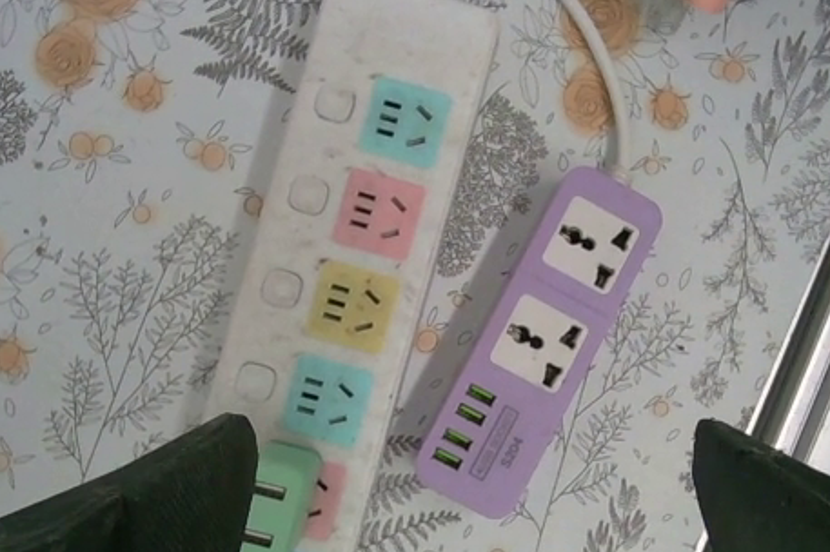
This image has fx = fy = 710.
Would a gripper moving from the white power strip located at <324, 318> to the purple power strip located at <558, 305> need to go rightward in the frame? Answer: Yes
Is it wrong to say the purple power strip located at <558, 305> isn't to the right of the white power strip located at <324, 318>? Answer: Yes
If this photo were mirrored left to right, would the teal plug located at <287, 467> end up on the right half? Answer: Yes
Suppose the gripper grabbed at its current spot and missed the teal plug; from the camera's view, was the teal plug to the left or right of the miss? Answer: Left
